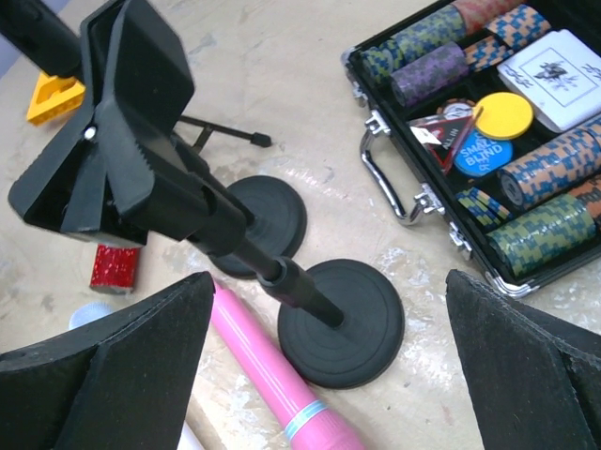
The tripod stand located at x=116, y=183 within 3.8 cm of the fingers' ends? Answer: No.
The glittery red microphone within 84 cm of the fingers' ends? Answer: Yes.
